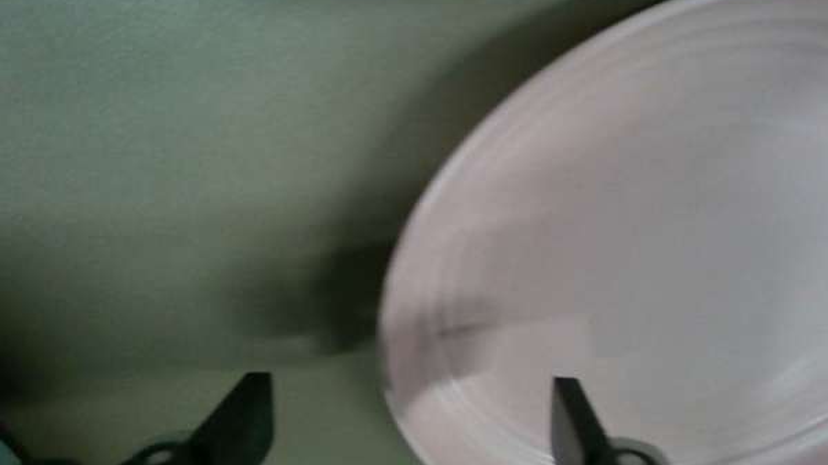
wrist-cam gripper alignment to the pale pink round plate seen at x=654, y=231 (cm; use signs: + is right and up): 7, 6
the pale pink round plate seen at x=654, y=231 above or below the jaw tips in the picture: above
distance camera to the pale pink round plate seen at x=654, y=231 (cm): 16
